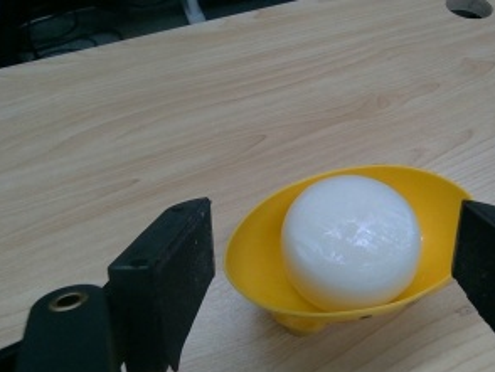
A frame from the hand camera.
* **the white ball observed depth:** 16.2 centimetres.
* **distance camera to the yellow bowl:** 18.0 centimetres.
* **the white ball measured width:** 6.3 centimetres.
